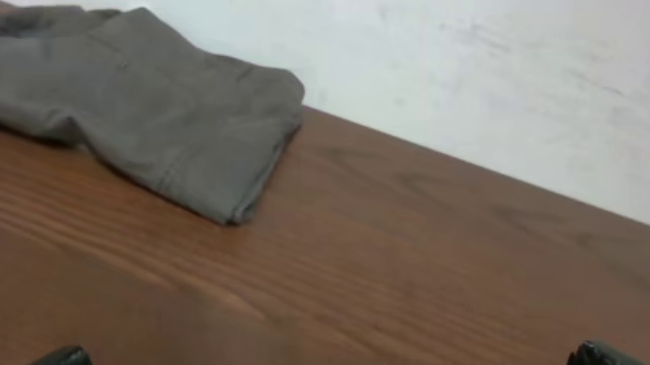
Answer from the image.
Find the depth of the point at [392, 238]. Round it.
0.43 metres.

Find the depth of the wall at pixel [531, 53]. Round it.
0.54 metres.

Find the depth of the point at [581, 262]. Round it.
0.50 metres.

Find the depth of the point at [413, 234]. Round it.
0.45 metres.

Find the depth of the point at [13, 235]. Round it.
0.31 metres.

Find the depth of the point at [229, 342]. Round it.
0.29 metres.

